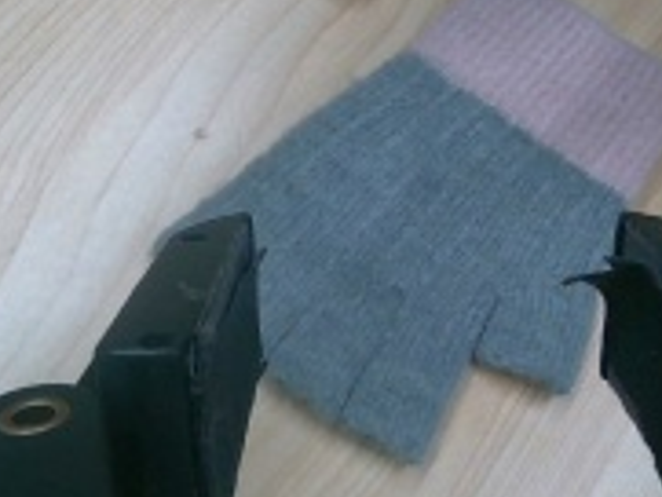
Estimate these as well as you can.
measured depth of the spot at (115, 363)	0.079 m
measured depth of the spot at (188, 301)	0.088 m
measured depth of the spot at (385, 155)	0.238 m
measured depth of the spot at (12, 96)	0.242 m
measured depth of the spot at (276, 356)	0.211 m
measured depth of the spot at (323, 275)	0.221 m
